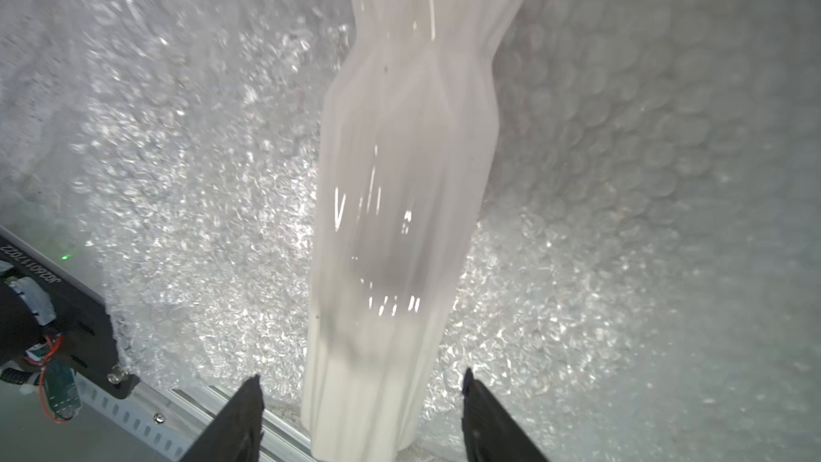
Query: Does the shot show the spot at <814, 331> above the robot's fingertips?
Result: Yes.
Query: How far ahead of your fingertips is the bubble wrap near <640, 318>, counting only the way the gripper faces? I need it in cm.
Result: The bubble wrap near <640, 318>: 5.2 centimeters.
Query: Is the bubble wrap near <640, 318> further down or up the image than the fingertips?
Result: In the image, the bubble wrap near <640, 318> appears further up.
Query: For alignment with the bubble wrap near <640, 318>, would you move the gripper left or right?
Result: Right, that's it.
